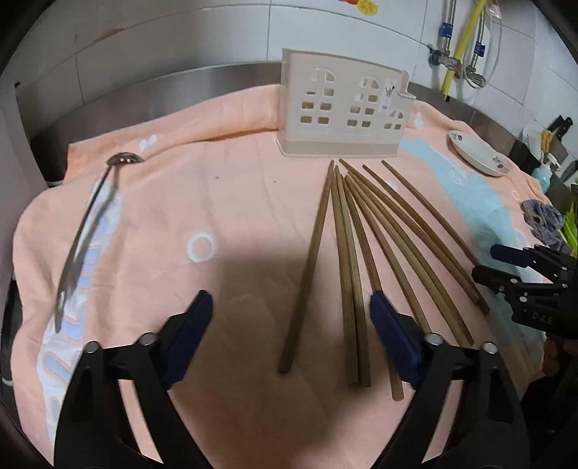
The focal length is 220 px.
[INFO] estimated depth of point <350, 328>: 5.5 inches
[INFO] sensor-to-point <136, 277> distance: 5.8 inches
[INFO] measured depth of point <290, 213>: 8.1 inches
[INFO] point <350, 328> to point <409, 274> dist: 3.0 inches
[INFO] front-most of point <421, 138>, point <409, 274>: Point <409, 274>
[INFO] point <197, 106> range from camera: 10.7 inches
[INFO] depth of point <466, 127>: 16.3 inches
